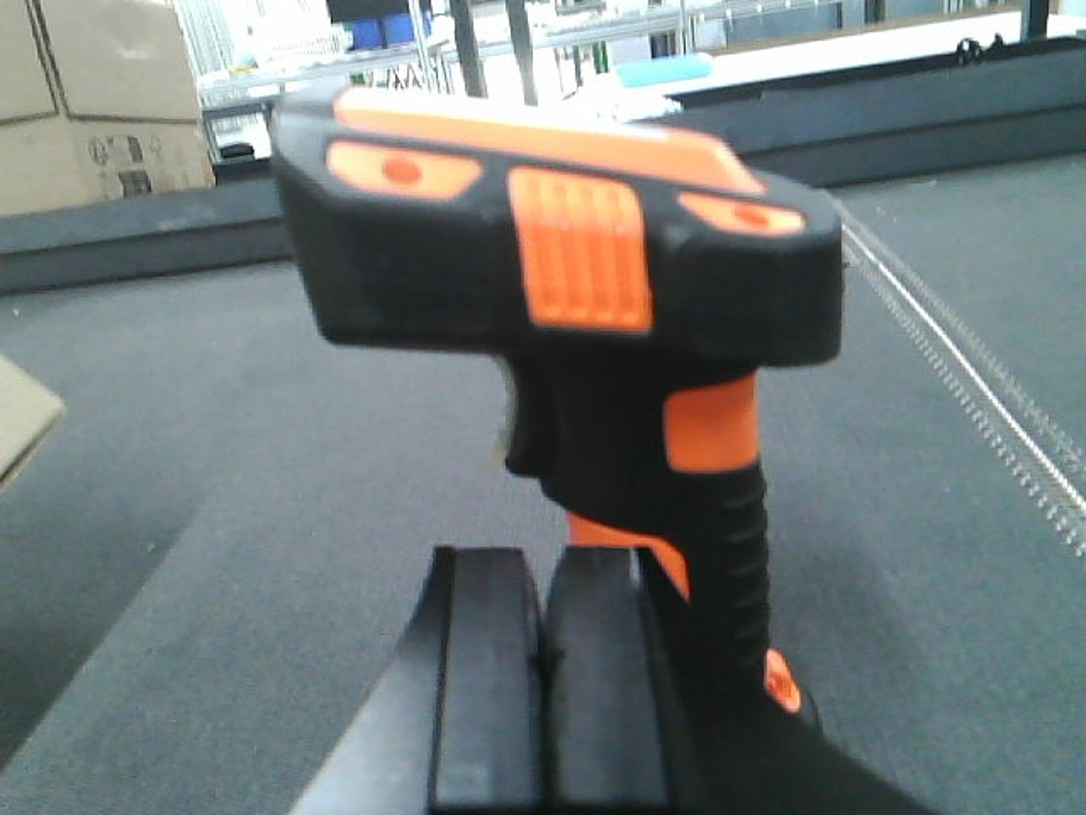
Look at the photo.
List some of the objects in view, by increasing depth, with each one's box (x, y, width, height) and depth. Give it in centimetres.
orange black handheld scanner: [273, 90, 569, 599]; 13.6 cm
brown cardboard box: [0, 0, 214, 216]; 86.2 cm

